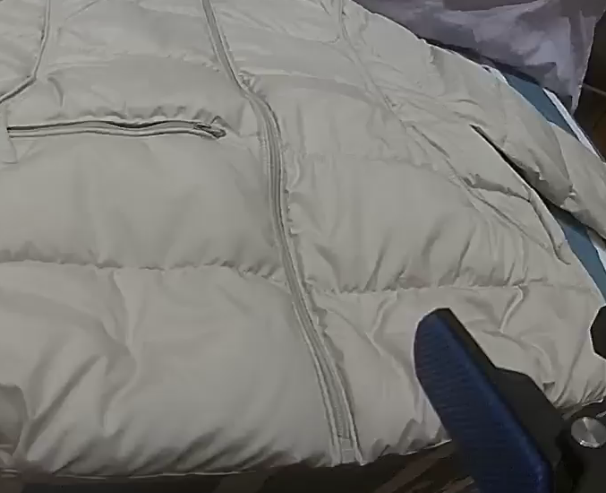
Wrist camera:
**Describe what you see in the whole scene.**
A pale, off-white puffer jacket is laid out flat and fills most of the view, with a zip running down its front. Behind it are a greyish-purple fabric item and a strip of blue with a white edge. Part of my gripper, with a ridged blue pad on a black finger, shows at the lower right.

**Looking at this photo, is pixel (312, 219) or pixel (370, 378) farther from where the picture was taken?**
pixel (312, 219)

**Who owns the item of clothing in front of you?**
I can't tell who owns it from this photo.

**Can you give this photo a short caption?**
A pale quilted puffer jacket lies spread out with its front facing up.

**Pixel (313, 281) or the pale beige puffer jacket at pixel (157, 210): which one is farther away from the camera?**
pixel (313, 281)

